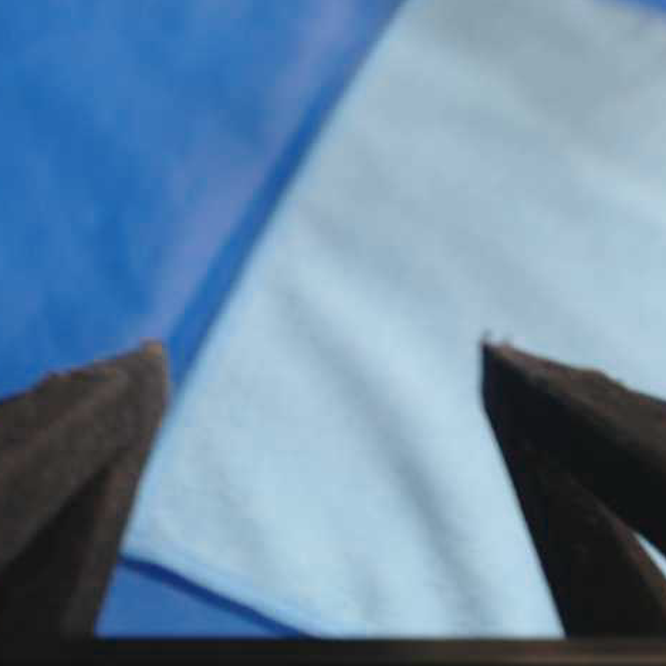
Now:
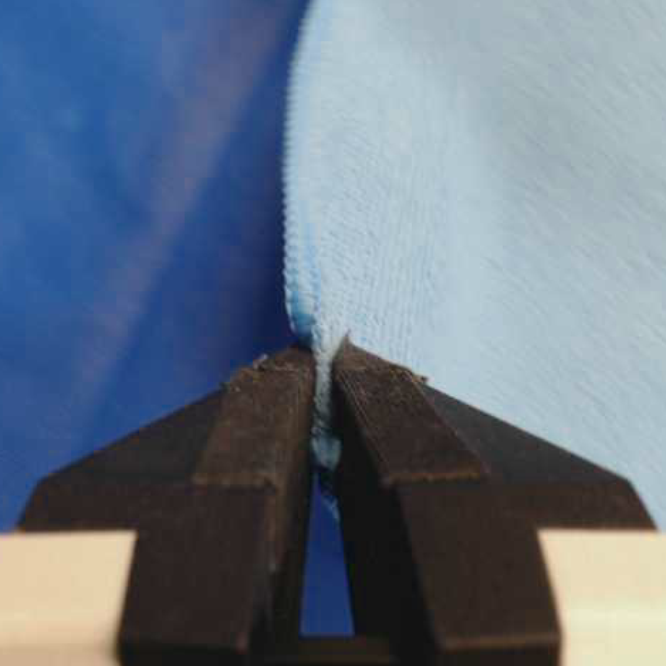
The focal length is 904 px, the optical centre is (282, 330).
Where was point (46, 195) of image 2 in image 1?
[65, 275]
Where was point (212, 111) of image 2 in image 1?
[210, 224]
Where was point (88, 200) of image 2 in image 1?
[100, 283]
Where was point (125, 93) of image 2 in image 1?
[140, 202]
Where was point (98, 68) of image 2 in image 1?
[119, 181]
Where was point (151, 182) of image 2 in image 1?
[154, 274]
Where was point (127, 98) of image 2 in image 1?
[140, 206]
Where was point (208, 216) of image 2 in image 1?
[199, 306]
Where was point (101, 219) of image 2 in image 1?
[110, 299]
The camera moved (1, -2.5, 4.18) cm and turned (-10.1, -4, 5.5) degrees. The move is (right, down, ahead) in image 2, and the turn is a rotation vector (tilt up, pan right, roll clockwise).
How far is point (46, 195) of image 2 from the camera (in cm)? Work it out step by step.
Same point in image 1: (65, 275)
Lens distortion: small
Without the rotation = (65, 275) rotated by (10.1, 4, -5.5) degrees = (114, 132)
Shift in x = 114 − 46 = 68 px
Pixels from centre = 114 − 282 = -168 px
Depth = (focal length × move right − pixels from centre × move ahead) / shift = (904 × 1 − (-168) × 4.18) / 68 = (904 − (-702.24)) / 68 = 1606.24 / 68 = 23.6 cm
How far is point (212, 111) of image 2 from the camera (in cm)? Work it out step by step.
Same point in image 1: (210, 224)
Lens distortion: small
Without the rotation = (210, 224) rotated by (10.1, 4, -5.5) degrees = (254, 63)
Shift in y = 63 − 111 = -48 px
Pixels from centre = 63 − 330 = -267 px
Depth = (focal length × move down − pixels from centre × move ahead) / shift = (904 × (-2.5) − (-267) × 4.18) / (-48) = (-2260 − (-1116.06)) / (-48) = -1143.94 / (-48) = 23.8 cm
